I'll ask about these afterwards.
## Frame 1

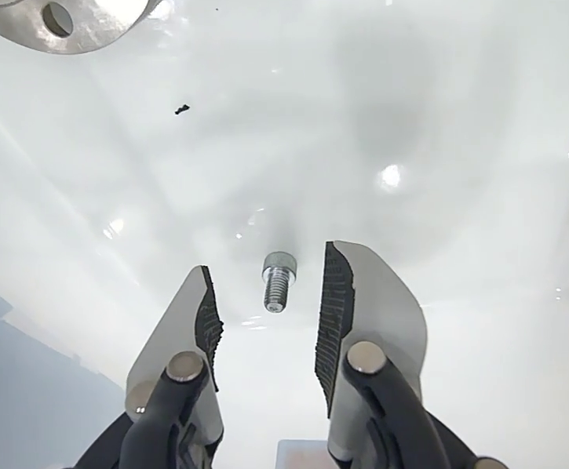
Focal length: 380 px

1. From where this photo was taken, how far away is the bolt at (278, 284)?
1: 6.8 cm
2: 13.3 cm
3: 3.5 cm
2
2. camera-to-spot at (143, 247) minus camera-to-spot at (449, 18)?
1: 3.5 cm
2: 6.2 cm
2
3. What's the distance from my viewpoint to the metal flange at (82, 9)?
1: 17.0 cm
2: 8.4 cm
2
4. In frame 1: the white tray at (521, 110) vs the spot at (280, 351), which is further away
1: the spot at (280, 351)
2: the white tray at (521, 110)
1
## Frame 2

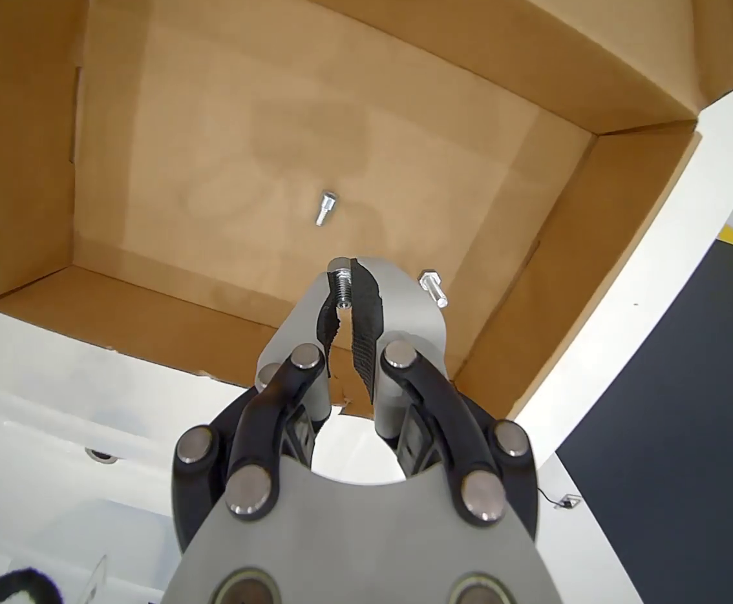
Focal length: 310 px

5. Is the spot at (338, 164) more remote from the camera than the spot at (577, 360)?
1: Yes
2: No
2
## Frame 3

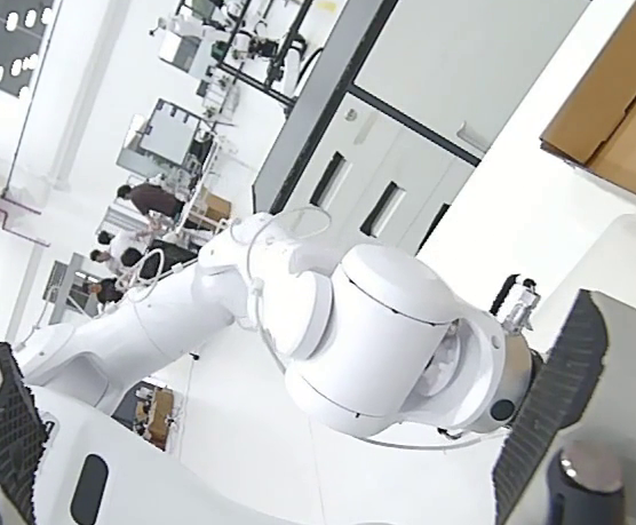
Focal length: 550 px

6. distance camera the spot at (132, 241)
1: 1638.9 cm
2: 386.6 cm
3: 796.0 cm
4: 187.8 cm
2
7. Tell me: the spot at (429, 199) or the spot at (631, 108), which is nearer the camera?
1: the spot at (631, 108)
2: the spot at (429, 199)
1
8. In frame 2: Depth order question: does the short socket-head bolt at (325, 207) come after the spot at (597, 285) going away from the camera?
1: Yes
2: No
1
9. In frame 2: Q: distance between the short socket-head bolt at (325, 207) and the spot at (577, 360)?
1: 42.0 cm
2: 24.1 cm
2
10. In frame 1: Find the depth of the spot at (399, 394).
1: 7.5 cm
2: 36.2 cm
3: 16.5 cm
1
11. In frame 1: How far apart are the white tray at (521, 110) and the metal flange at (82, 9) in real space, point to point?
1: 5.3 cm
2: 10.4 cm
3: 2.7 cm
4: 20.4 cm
2
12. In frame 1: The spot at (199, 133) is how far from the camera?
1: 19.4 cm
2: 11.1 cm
2
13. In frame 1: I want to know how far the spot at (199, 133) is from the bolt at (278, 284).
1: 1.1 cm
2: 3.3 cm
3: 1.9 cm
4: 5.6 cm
4
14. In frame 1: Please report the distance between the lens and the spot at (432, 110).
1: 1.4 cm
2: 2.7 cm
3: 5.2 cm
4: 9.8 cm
4
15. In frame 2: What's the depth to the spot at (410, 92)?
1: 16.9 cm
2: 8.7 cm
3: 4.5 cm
1
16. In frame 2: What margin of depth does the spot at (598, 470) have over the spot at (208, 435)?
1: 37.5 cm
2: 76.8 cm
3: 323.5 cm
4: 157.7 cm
2
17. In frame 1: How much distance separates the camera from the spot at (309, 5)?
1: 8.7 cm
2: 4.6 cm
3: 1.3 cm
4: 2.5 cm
1
